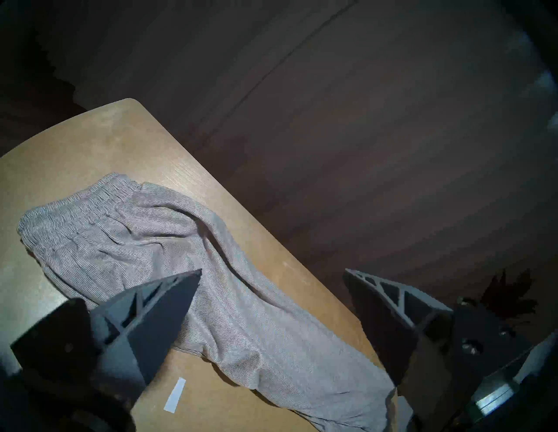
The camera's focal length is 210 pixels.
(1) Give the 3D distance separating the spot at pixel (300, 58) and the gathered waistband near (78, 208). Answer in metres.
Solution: around 0.791 meters
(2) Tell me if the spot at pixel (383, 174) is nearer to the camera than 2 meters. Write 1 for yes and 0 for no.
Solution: 1
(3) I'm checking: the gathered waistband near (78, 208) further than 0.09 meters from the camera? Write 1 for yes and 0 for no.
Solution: 1
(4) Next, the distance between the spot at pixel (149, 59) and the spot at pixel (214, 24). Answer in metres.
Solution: around 0.327 meters
